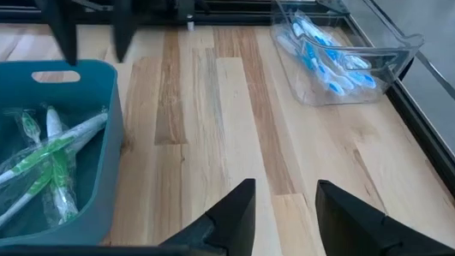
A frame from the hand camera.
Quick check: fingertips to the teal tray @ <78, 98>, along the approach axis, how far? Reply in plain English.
The approach depth from the fingertips to the teal tray @ <78, 98> is about 0.238m.
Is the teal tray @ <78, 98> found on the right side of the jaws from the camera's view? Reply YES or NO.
NO
